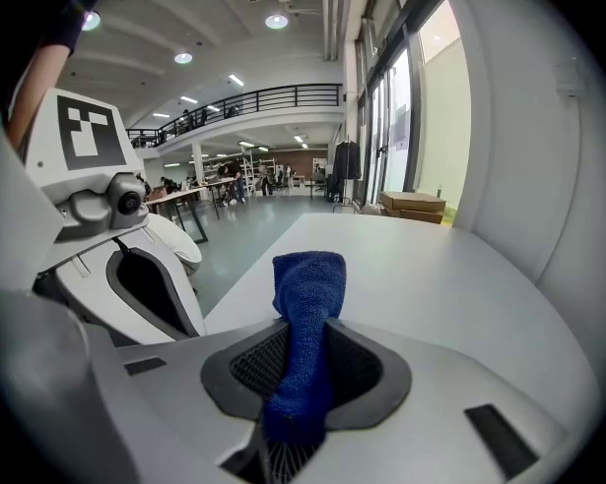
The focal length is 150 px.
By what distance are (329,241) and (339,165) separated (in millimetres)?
3070

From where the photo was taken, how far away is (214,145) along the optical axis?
434.3 cm

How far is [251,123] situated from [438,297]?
17.359 ft

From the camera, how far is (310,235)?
319mm

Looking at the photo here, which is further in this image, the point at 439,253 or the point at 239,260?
the point at 239,260

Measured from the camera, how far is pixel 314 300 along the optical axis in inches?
4.00

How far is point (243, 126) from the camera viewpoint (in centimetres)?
368.5

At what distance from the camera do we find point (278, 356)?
77mm

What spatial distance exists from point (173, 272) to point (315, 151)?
5318mm

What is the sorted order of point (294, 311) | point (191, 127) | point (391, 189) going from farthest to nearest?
1. point (191, 127)
2. point (391, 189)
3. point (294, 311)

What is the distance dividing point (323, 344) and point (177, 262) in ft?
0.445

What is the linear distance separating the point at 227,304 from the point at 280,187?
5.077 meters

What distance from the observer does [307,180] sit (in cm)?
470.7

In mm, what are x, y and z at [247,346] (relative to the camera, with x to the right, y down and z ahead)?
(-27, 50, 60)

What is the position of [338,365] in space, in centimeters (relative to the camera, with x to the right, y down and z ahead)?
(2.1, 7.4, 7.2)

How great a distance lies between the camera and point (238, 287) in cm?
17.7

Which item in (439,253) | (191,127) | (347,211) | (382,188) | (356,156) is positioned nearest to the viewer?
(439,253)

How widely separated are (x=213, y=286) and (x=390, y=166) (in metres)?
2.504

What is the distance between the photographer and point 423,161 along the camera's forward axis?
101.3 centimetres

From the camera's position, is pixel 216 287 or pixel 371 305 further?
pixel 216 287

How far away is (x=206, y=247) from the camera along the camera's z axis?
79.90 inches

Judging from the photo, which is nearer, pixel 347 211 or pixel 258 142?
pixel 347 211

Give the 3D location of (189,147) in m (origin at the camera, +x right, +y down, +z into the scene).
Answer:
(-3.938, -3.301, 3.970)
